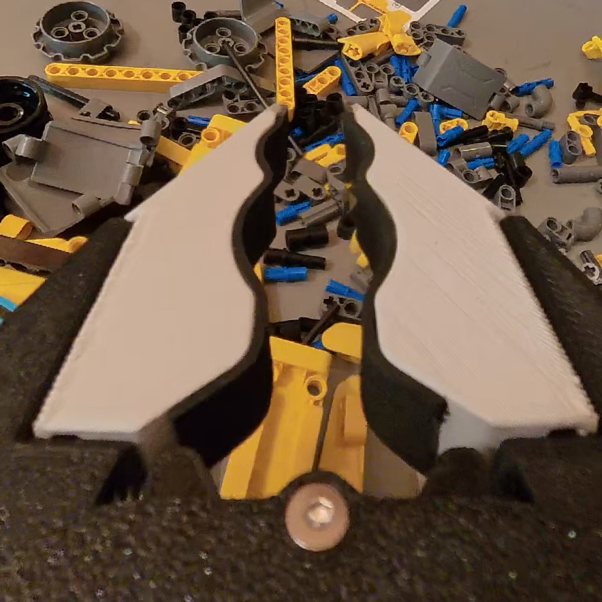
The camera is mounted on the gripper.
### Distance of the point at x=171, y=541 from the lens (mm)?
58mm.

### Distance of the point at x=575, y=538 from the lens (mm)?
57mm.

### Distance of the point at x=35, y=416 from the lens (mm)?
71mm.

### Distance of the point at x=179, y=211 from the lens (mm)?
96mm.

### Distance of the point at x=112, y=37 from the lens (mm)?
237mm.

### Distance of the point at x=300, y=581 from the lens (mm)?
56mm.

